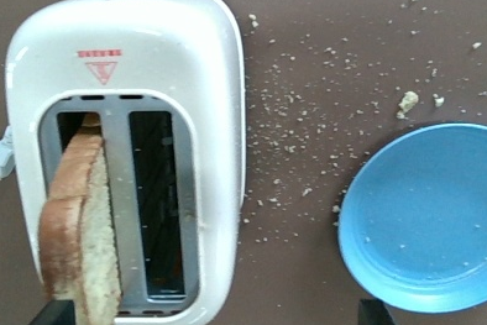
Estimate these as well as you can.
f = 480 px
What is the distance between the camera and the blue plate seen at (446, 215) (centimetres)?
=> 46 centimeters
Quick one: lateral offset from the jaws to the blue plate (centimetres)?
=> right 20 centimeters
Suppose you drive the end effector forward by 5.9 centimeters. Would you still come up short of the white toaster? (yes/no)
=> yes
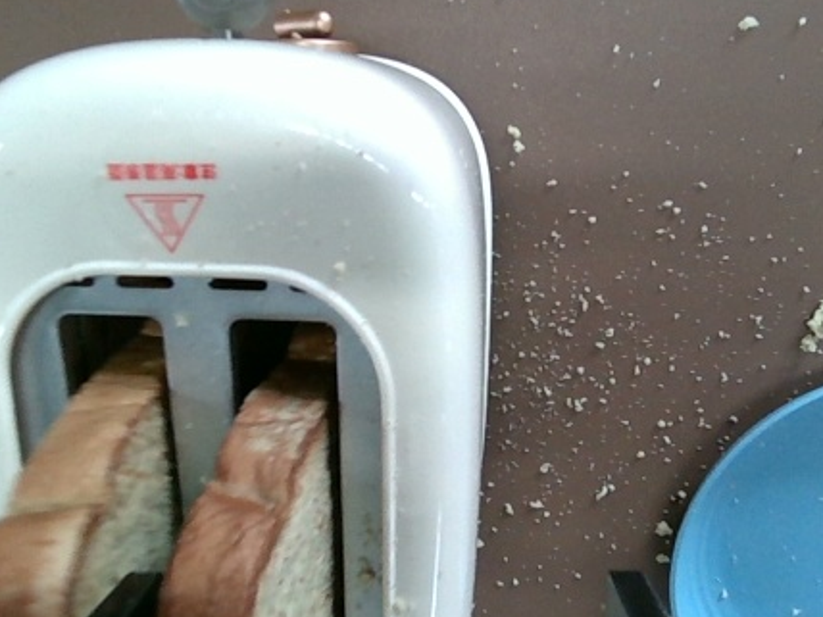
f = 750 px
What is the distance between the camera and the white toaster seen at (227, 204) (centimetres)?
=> 16 centimeters
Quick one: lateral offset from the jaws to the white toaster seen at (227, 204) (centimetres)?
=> left 3 centimeters
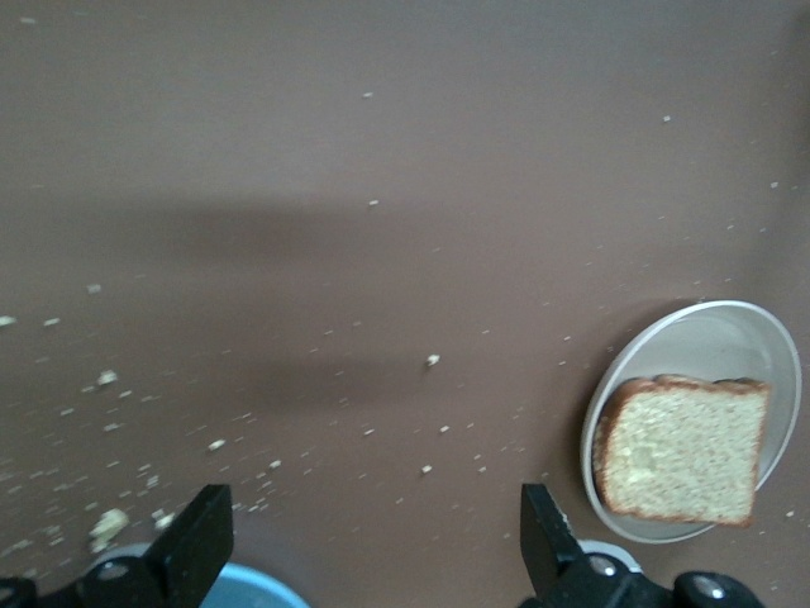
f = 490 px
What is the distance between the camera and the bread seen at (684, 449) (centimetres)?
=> 37 centimeters
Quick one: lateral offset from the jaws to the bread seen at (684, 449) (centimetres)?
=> right 22 centimeters
